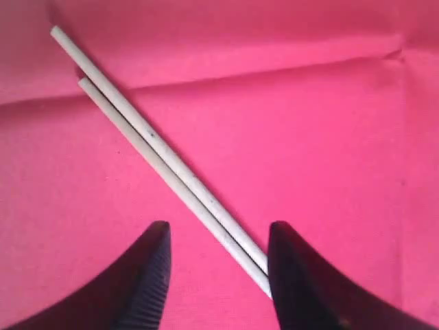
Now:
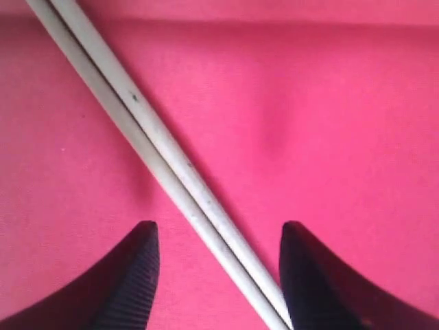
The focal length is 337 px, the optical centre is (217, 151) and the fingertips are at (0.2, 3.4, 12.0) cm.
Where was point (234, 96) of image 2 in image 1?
[218, 125]
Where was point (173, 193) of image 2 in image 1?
[185, 198]
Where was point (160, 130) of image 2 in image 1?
[171, 155]
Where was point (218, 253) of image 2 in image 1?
[223, 240]
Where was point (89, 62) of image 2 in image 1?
[121, 116]
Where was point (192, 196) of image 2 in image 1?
[198, 198]
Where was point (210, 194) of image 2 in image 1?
[211, 196]
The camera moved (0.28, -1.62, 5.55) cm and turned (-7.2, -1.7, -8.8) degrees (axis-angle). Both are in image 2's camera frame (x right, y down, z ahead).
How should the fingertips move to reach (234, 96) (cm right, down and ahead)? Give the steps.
In image 1: (218, 125)
Lens distortion: small, but the point shifts too little to triangulate reliably
Estimated depth ≈ 12.0 cm
Right of the camera = (x - centre x) · depth / focal length = (234 - 217) · 12.0 / 337 = 0.6 cm
Down from the camera = (y - centre y) · depth / focal length = (96 - 151) · 12.0 / 337 = -2.0 cm
Offset = (right, down, depth) - fingertips = (0.6, -2.0, 12.0) - (0.2, 3.4, 12.0) = (0.4, -5.4, 0.0) cm
Is that point where the fingertips would close? no
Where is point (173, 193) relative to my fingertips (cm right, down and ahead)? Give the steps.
In image 1: (185, 198)
Lens distortion: small
Without the rotation = (185, 198) rotated by (7.2, 1.7, 8.8) degrees = (192, 151)
Disparity in y = 151 - 193 = -42 px
Pixels from centre = 151 - 151 = 0 px
Depth = (focal length · move down - pixels from centre · move ahead) / disparity = (337 · (-1.62) - 0 · 5.55) / (-42) = (-545.94 - 0) / (-42) = -545.94 / (-42) = 13.0 cm
Right of the camera = (x - centre x) · depth / focal length = (173 - 217) · 13.0 / 337 = -1.7 cm
Down from the camera = (y - centre y) · depth / focal length = (193 - 151) · 13.0 / 337 = 1.6 cm
Offset = (right, down, depth) - fingertips = (-1.7, 1.6, 13.0) - (0.2, 3.4, 12.0) = (-1.9, -1.8, 1.0) cm
Is that point where the fingertips would close? no
